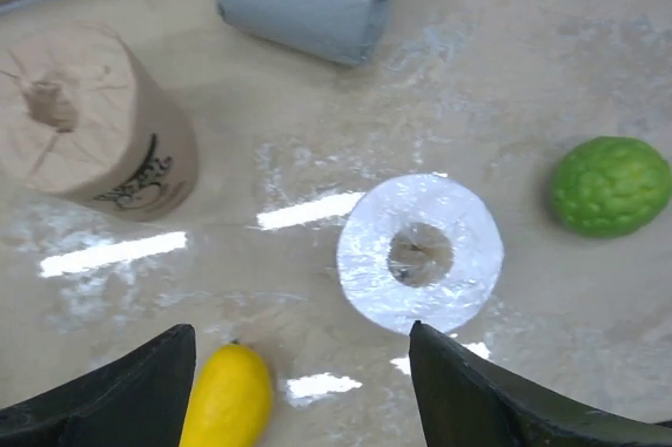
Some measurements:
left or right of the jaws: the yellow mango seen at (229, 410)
Left

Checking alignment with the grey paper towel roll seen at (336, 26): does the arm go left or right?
Right

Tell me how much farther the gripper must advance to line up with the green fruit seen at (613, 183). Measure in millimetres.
167 millimetres

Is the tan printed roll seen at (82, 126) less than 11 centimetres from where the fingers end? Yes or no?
No

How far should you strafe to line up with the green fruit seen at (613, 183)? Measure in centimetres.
Right: 21.0 centimetres

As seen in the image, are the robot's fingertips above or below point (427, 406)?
Above

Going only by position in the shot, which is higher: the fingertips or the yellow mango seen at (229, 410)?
The fingertips

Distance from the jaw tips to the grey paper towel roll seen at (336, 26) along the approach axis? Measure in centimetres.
24.7 centimetres

